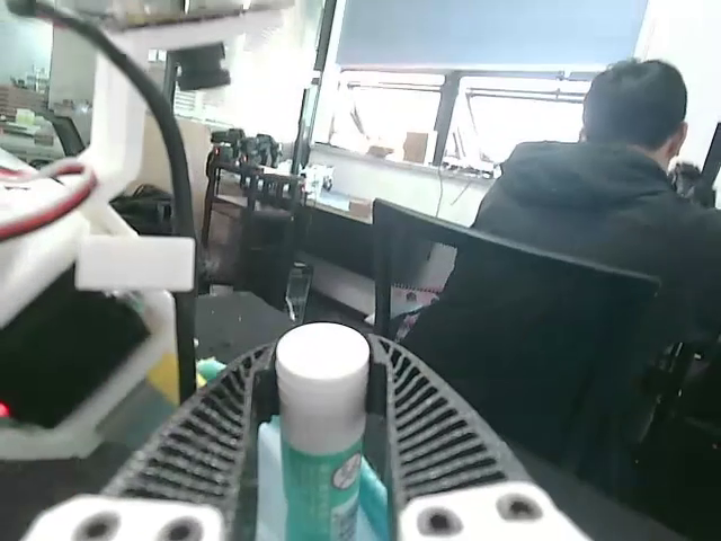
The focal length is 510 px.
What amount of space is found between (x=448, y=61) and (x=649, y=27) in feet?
2.966

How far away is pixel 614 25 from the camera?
2.007 m

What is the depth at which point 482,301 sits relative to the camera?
2.313 feet

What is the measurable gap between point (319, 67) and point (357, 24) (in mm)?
334

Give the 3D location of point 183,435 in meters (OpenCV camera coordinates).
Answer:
(-0.030, 0.029, 0.090)

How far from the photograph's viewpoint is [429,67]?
2.581 metres

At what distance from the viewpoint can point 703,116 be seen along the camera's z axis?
176.3 centimetres

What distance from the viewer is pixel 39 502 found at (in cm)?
32.3

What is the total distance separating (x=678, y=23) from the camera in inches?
70.94

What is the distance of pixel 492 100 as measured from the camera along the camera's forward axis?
2409 millimetres

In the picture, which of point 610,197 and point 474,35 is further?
point 474,35

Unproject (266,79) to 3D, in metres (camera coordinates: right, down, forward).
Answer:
(-0.509, -1.091, 2.984)

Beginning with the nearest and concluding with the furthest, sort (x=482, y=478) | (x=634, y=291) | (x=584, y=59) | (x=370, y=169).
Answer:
1. (x=482, y=478)
2. (x=634, y=291)
3. (x=584, y=59)
4. (x=370, y=169)

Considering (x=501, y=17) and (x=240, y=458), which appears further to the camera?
(x=501, y=17)

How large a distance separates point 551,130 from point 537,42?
14.85 inches

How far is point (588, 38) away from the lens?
6.807 feet

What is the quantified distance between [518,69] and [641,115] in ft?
5.575

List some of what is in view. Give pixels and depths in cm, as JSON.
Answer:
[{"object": "glue stick", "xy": [322, 389], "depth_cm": 10.9}]
